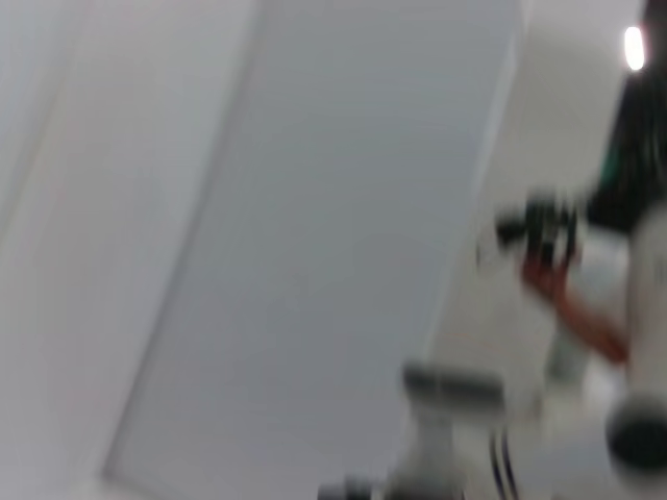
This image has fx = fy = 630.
### What's the z-distance of the spot at pixel (233, 121) from the camera?
roughly 37.8 inches

### What's the z-distance of the spot at pixel (497, 58) from the camera?
roughly 36.2 inches

### What's the z-distance of the spot at pixel (328, 382) from the camera?
roughly 35.3 inches

### What's the z-distance of the spot at pixel (249, 15) from the camera?
roughly 38.5 inches

### What's the z-distance of the spot at pixel (159, 372) from the camera?
roughly 36.4 inches

### What's the z-distance of the spot at pixel (537, 67) from the camera?
roughly 76.4 inches

### Less than 80 inches from the camera: is that where the spot at pixel (336, 80) is? Yes or no?
yes

### Any idea how far the spot at pixel (159, 372) is from the spot at pixel (328, 382)?
roughly 9.7 inches

